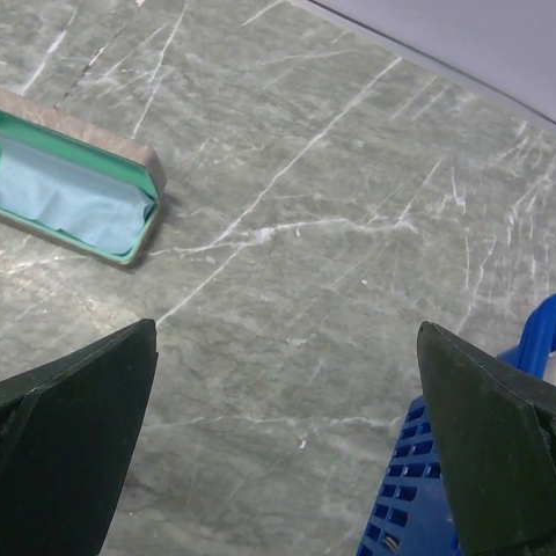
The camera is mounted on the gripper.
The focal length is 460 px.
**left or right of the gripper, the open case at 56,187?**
That's left.

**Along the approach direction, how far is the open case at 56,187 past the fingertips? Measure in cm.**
22.9 cm in the pointing direction.

